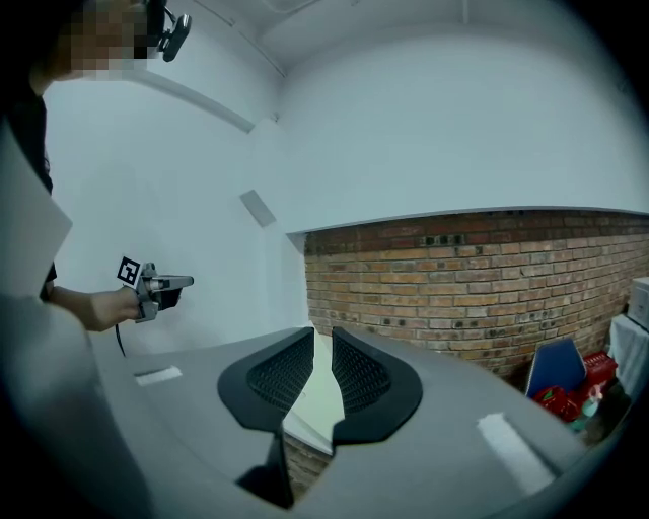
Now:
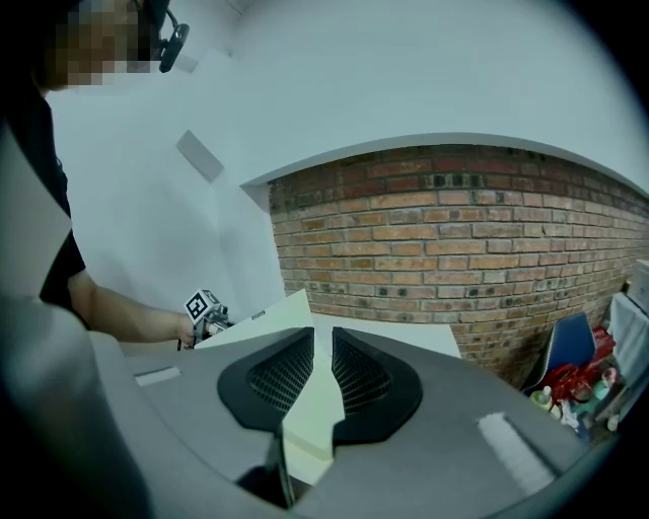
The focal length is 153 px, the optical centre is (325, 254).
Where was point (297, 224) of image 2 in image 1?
[325, 265]
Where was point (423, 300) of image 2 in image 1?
[418, 330]
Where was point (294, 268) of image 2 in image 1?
[319, 298]
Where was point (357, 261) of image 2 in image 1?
[368, 296]
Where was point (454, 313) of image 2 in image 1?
[444, 342]
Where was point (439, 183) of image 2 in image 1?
[429, 243]
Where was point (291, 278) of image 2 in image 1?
[315, 306]
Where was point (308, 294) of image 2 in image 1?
[328, 320]
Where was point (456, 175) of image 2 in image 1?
[443, 236]
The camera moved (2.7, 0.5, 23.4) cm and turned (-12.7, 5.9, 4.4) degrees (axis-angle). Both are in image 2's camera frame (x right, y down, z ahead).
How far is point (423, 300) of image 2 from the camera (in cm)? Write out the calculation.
In image 1: (418, 330)
Lens distortion: too large to triangulate
Depth ≈ 53.7 cm
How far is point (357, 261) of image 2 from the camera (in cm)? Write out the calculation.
In image 1: (368, 296)
Lens distortion: small
Without the rotation = (368, 296) rotated by (12.7, -5.9, -4.4) degrees = (352, 258)
Disparity in x = 352 - 357 = -5 px, too small to triangulate
Depth ≈ 61.0 cm
